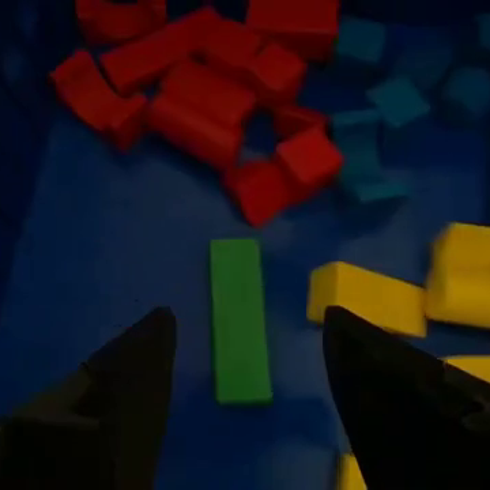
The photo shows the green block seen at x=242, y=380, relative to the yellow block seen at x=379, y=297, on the left.
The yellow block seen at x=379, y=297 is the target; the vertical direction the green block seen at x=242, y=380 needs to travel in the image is up.
